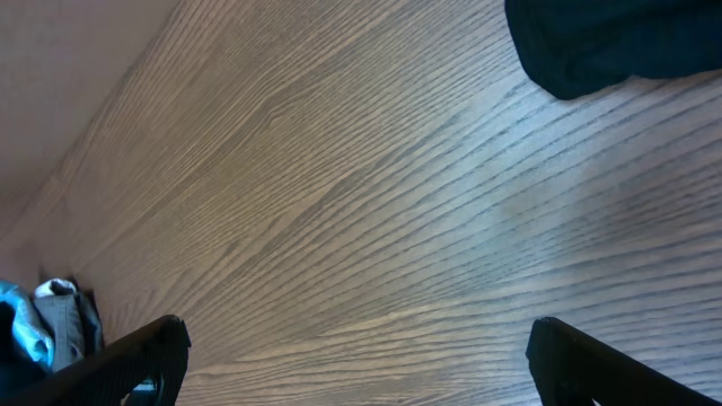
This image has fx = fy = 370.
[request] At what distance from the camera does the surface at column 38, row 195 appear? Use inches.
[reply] about 25.1 inches
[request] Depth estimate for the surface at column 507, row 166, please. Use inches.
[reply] about 9.7 inches
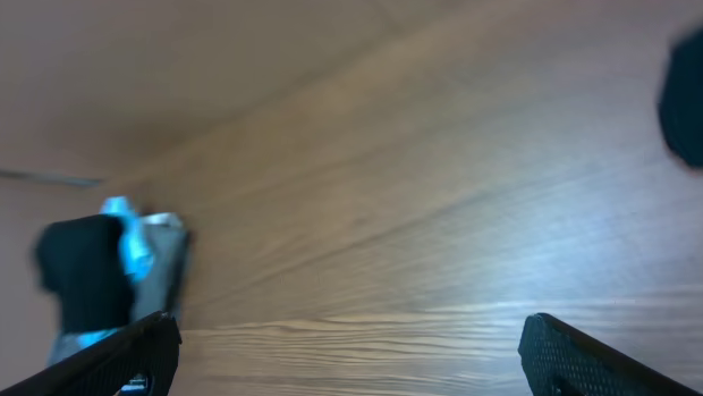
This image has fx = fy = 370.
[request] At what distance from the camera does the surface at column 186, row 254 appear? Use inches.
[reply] about 26.3 inches
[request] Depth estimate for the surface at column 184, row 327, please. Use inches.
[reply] about 25.0 inches
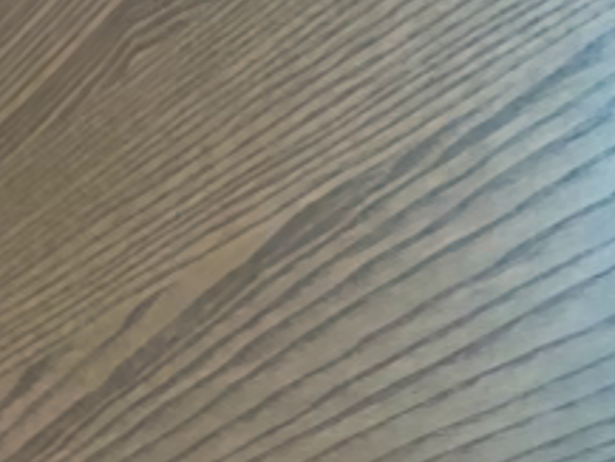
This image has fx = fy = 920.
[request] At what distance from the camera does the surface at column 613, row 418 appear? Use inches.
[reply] about 10.5 inches
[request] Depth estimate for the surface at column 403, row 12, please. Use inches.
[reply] about 11.4 inches
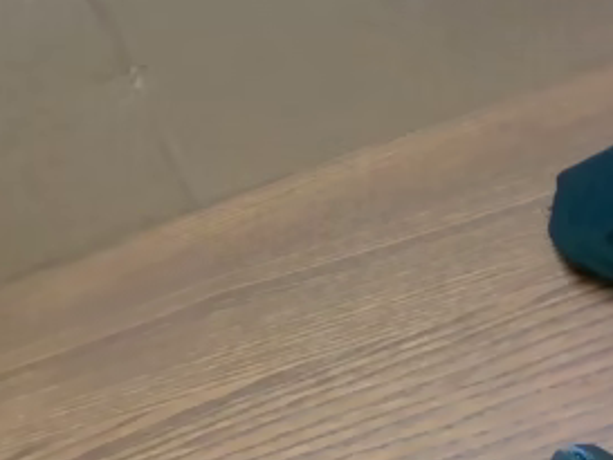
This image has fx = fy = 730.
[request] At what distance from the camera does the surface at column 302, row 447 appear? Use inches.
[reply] about 14.2 inches
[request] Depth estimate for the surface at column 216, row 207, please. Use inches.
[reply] about 25.0 inches
